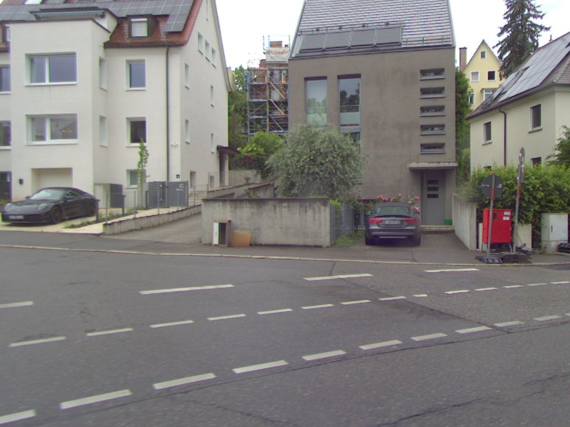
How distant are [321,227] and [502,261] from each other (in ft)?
18.3

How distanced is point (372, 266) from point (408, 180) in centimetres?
1254

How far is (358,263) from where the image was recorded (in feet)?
34.3

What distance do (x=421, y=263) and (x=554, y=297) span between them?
152 inches

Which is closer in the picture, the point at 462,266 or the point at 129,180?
the point at 462,266

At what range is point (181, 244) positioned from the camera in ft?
44.6

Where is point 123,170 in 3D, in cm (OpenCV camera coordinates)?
(-878, -227, 2662)

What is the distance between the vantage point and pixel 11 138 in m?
25.8

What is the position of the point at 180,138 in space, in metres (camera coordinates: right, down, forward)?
(-5.71, -3.96, 26.51)

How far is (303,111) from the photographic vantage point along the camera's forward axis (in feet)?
76.0

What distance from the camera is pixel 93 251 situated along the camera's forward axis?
39.0 feet

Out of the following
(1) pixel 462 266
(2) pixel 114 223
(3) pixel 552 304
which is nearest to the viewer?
(3) pixel 552 304

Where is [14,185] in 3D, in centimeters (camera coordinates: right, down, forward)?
(-1407, -142, 2580)

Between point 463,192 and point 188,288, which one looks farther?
point 463,192

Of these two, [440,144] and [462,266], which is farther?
[440,144]

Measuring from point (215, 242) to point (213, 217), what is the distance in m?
0.94

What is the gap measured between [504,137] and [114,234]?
83.5ft

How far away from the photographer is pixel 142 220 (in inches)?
767

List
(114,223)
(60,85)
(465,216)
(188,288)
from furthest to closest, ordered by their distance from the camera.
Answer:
(60,85) → (114,223) → (465,216) → (188,288)

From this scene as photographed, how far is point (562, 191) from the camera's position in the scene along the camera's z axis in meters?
15.0

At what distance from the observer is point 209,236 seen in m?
15.3

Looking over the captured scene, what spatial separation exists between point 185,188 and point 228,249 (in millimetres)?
12139

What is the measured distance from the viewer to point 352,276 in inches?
350
